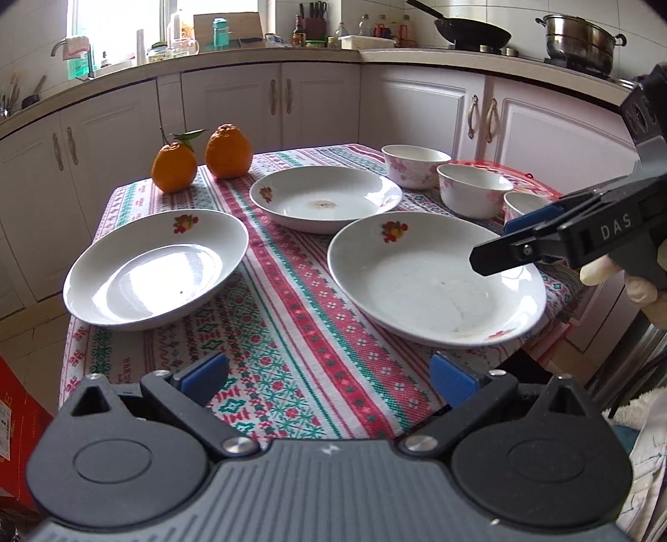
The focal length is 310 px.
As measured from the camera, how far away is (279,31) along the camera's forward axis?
1239 millimetres

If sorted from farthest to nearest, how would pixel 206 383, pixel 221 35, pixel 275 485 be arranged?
pixel 221 35, pixel 206 383, pixel 275 485

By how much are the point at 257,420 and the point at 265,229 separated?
229 mm

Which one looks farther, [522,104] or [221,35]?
[221,35]

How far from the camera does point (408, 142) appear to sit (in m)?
1.084

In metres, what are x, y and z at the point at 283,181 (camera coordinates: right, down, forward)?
(-0.063, -0.134, 0.406)

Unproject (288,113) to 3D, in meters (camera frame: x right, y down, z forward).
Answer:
(-0.165, -0.665, 1.103)

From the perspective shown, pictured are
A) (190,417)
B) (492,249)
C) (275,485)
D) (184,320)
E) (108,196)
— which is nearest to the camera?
(275,485)

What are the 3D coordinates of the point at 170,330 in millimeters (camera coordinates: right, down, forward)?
(-122, 38, 214)

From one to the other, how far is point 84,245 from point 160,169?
843 millimetres

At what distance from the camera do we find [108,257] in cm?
25.7

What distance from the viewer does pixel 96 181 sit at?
831 millimetres

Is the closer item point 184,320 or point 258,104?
point 184,320

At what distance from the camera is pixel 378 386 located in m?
0.181

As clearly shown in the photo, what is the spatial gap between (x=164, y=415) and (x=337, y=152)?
0.638 meters

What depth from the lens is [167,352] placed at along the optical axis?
7.74 inches

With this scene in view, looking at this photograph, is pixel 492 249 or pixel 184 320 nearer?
pixel 492 249

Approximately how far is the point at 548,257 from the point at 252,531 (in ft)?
0.524

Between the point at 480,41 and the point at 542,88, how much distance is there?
42.8cm

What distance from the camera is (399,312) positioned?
0.228 m

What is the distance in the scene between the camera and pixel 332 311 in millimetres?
237

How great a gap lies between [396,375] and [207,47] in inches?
61.10

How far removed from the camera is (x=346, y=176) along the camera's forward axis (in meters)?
0.423
